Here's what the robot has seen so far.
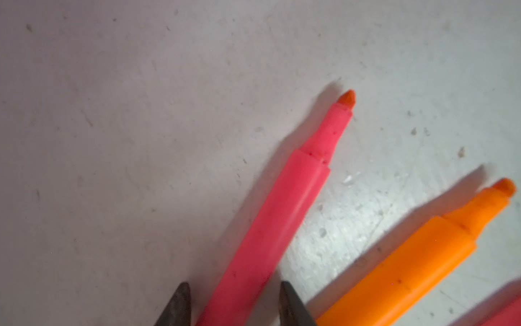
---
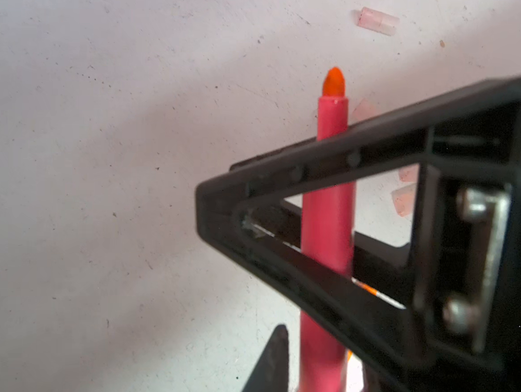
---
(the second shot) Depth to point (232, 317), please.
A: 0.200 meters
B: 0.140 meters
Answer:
A
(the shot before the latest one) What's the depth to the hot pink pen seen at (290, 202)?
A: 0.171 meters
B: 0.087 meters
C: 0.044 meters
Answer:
B
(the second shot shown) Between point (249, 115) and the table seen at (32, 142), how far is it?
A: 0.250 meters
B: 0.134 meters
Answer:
B
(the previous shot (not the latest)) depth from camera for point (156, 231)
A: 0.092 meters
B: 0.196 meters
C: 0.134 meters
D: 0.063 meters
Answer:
A
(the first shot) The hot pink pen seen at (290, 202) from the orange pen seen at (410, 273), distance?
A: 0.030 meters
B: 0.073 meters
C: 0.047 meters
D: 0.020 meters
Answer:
C
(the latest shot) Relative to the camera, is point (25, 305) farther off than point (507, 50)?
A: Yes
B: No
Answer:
B
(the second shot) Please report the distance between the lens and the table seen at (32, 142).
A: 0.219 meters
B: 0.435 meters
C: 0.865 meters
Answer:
A
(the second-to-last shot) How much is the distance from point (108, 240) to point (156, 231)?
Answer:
0.019 meters
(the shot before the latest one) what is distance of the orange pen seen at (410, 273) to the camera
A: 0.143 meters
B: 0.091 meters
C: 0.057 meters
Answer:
B
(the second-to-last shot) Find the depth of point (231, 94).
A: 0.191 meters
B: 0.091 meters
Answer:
B
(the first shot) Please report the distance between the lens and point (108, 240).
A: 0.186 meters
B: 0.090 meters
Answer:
B
